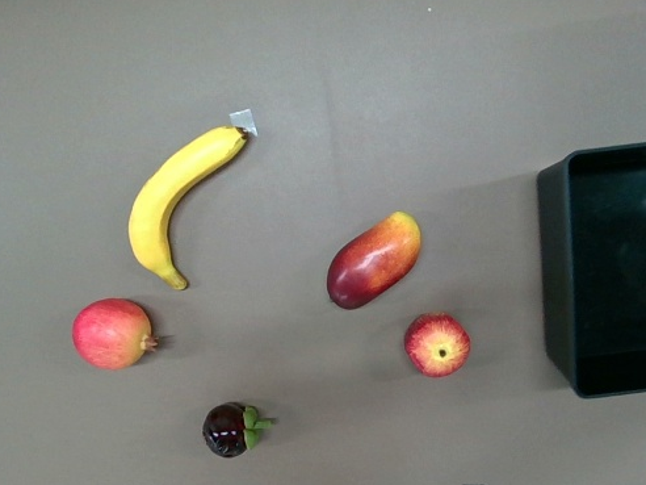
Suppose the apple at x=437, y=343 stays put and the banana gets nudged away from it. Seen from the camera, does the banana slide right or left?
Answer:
left
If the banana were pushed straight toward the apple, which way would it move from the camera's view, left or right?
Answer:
right
